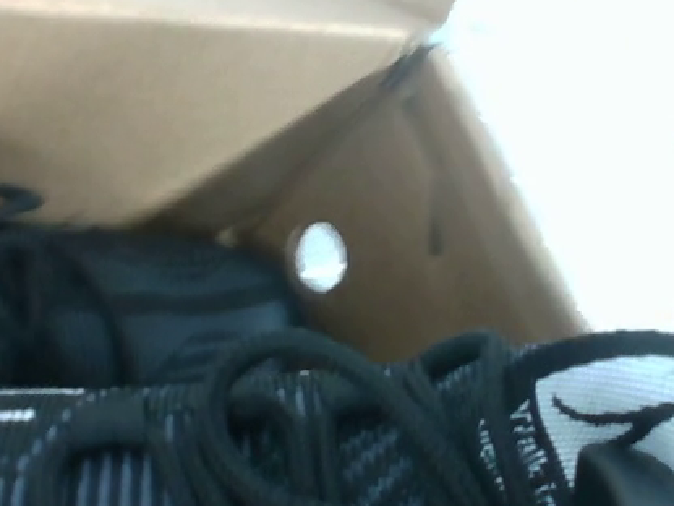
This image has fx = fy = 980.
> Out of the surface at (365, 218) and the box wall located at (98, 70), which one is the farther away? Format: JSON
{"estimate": "surface at (365, 218)"}
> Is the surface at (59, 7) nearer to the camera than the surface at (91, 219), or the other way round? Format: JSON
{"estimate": "surface at (59, 7)"}
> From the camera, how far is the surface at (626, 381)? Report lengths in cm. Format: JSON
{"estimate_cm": 10.4}
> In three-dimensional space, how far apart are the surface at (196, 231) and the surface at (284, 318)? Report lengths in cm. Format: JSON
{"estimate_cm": 6.9}
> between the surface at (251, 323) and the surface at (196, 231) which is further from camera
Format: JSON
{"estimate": "surface at (196, 231)"}
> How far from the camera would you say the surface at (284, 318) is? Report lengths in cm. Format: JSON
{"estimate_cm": 31.4}
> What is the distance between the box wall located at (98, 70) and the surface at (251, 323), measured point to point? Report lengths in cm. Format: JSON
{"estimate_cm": 9.2}
